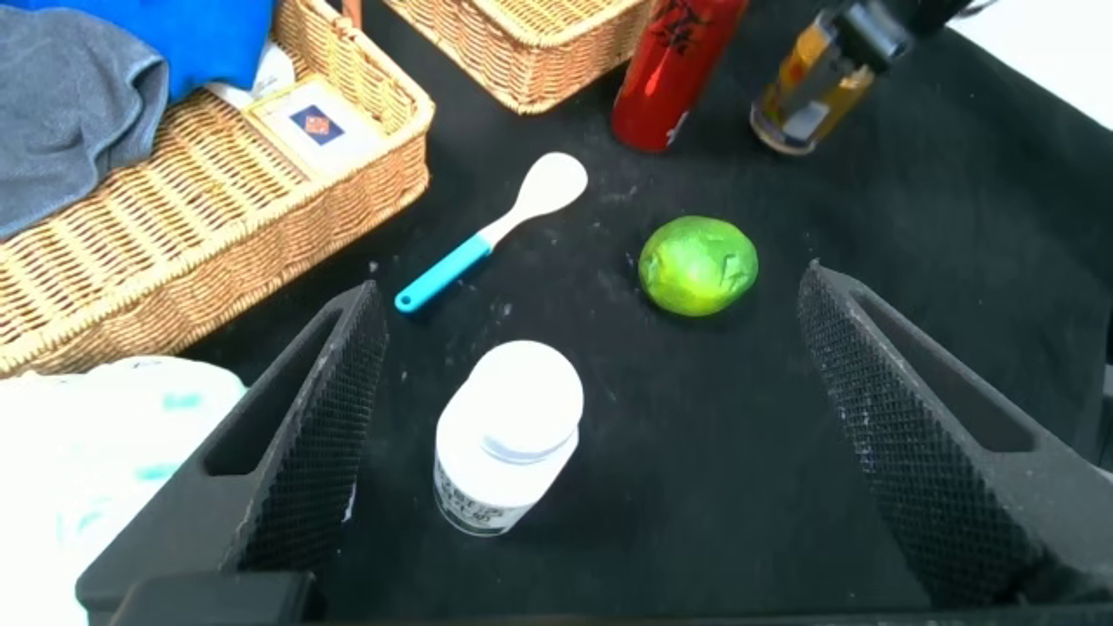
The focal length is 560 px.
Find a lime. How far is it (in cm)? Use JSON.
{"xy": [698, 266], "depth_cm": 35.0}
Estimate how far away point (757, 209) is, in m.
0.456
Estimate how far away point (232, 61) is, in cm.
34.2
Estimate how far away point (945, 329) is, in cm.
43.3
